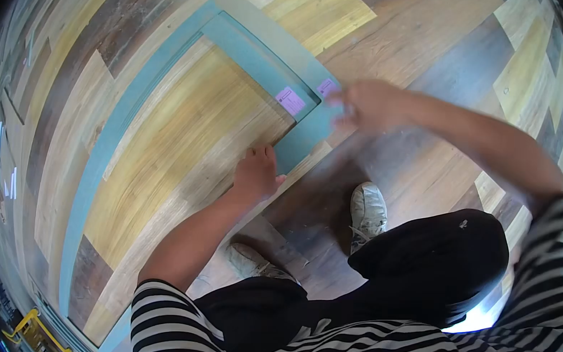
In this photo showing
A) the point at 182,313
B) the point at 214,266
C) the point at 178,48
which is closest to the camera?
the point at 182,313

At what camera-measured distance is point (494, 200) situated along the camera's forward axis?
54.0 centimetres

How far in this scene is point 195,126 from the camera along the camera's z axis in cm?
51.7

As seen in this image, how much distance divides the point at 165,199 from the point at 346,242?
50.8 cm

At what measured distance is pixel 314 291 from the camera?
613 millimetres

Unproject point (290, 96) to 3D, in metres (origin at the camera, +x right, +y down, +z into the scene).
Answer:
(0.019, -0.179, 0.478)

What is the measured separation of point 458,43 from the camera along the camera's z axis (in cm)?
42.5

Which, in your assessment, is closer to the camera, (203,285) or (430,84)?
(430,84)

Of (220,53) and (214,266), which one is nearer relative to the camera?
(220,53)

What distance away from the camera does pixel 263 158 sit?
45.9 cm

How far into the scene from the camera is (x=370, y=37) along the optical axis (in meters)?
0.457

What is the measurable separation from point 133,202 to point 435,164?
0.904 meters

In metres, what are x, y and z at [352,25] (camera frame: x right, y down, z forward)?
(0.175, -0.391, 0.449)

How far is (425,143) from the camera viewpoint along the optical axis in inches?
20.15

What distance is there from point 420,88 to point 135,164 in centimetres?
81.8

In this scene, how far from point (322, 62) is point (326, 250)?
485 millimetres

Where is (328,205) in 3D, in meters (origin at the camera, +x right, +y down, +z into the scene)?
(0.118, 0.075, 0.544)

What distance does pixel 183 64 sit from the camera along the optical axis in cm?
48.3

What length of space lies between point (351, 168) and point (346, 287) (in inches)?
14.67

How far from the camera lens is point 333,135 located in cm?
50.9

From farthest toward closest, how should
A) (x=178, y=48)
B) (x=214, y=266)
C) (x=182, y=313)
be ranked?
(x=214, y=266) → (x=178, y=48) → (x=182, y=313)

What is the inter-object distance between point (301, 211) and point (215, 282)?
1.158 ft

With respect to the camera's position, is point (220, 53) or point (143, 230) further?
point (143, 230)
